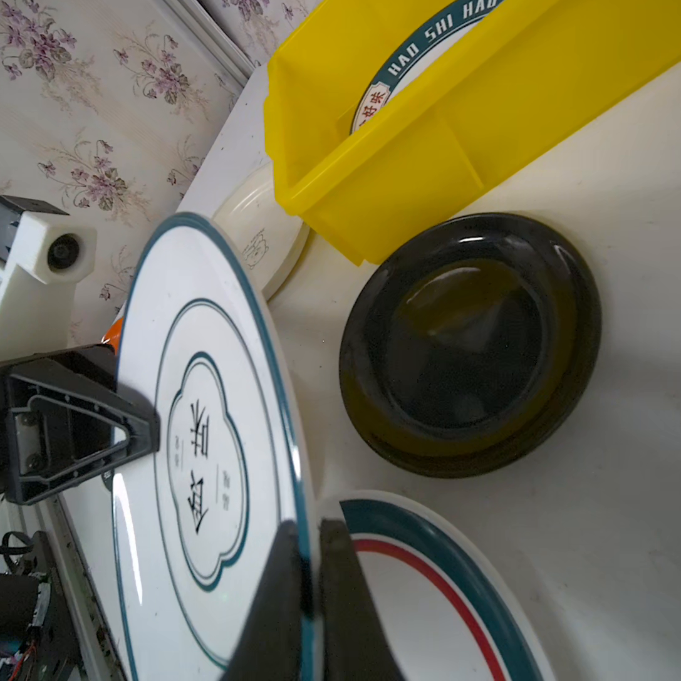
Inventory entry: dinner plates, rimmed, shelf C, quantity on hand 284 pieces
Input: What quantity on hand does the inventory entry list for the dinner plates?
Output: 284 pieces
Input: Check whether the width of the glossy black plate at (472,346) is under 0.059 meters. (yes/no)
Output: no
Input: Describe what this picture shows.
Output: Two robot grippers hold a white plate with a teal rim above a pale table, with other plates and a yellow bin nearby and floral wallpaper behind.
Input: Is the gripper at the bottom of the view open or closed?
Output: Closed on a plate's rim
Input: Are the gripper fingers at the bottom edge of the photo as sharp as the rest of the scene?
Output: No, they look blurry while most of the scene is fairly clear.
